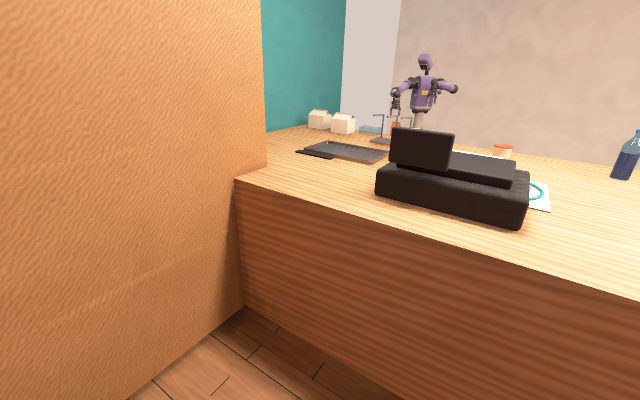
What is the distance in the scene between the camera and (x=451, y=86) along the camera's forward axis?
2.772 m

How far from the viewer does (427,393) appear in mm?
1357

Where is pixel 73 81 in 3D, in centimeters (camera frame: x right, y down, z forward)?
(-79.5, -38.2, 96.0)

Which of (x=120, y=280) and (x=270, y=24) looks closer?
(x=120, y=280)

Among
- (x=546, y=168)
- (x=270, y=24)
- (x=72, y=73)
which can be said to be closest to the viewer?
(x=72, y=73)

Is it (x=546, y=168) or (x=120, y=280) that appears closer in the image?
(x=120, y=280)

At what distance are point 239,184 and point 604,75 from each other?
535.6 cm

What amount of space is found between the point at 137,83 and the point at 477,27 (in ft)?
17.689

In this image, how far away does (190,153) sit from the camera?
137.5 centimetres

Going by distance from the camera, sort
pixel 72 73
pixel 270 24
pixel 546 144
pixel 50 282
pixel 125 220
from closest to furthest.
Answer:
pixel 72 73 → pixel 50 282 → pixel 125 220 → pixel 270 24 → pixel 546 144

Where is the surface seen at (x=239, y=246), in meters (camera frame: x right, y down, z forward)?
(-0.489, 0.283, 1.808)

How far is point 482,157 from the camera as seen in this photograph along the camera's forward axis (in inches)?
57.47

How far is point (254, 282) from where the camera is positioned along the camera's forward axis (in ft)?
6.048

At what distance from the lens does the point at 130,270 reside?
1273mm

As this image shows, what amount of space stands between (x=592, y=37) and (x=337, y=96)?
369.7cm

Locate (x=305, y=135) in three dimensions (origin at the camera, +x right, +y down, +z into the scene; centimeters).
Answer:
(-13.3, -59.2, 272.9)

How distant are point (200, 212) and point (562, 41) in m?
5.475

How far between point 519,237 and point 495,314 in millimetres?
305

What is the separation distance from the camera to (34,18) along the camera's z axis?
852 mm

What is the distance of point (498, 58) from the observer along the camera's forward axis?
474.8cm

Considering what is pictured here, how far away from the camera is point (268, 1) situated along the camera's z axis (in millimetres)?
2432

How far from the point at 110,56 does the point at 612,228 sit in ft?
6.662

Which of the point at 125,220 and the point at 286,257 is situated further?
the point at 286,257
